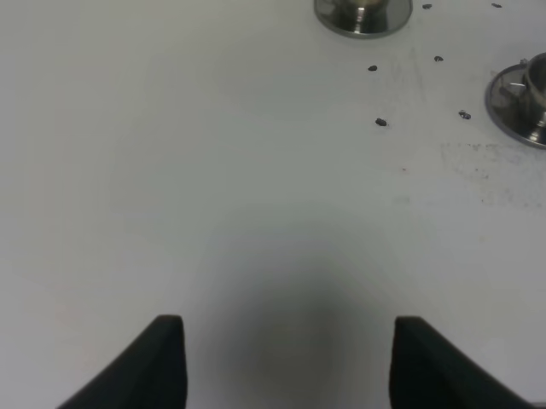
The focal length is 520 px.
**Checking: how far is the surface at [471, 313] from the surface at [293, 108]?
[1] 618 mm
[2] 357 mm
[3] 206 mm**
[3] 206 mm

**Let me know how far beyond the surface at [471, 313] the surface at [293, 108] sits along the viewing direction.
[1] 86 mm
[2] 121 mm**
[1] 86 mm

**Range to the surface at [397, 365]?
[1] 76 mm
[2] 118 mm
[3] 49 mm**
[2] 118 mm

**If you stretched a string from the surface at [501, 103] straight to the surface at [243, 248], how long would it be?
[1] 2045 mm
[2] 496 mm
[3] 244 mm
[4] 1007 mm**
[3] 244 mm

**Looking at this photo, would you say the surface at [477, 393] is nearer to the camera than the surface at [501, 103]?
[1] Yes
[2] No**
[1] Yes

